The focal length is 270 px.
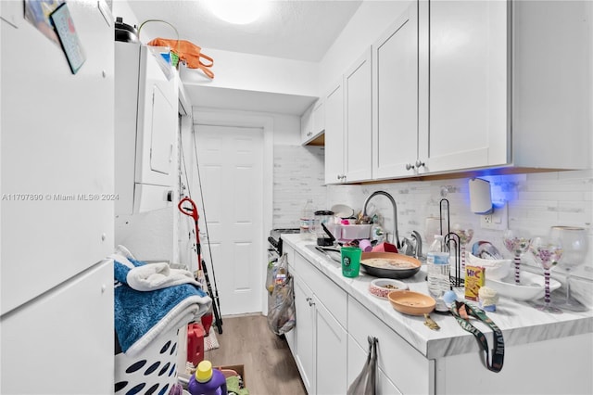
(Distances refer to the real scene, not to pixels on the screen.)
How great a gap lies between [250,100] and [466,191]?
207 centimetres

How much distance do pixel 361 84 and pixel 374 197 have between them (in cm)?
86

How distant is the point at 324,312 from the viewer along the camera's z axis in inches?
56.2

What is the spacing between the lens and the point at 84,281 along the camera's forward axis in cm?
50

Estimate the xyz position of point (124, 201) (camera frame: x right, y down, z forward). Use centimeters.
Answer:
(-61, 1, 98)

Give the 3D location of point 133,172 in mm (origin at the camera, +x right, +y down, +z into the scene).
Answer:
(-590, -92, 996)

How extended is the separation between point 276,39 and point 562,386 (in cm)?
256

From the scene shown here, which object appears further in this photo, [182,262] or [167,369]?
[182,262]

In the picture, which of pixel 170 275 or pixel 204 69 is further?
pixel 204 69

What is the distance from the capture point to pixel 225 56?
2.43 meters

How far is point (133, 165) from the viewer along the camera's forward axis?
39.3 inches

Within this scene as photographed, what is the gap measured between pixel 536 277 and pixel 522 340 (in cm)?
34

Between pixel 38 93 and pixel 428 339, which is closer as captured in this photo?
pixel 38 93

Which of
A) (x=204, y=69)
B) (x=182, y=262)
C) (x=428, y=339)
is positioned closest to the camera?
(x=428, y=339)

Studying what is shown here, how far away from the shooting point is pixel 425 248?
5.30ft

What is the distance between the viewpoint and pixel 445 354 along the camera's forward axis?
0.70m

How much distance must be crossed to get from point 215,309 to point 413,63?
2460mm

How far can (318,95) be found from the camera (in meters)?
2.60

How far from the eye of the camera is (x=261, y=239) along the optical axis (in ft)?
9.98

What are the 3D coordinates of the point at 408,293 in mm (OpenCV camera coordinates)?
(383, 329, 941)

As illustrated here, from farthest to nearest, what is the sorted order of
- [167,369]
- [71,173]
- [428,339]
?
[167,369]
[428,339]
[71,173]

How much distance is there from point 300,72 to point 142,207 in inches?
82.3

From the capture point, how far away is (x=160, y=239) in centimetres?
205
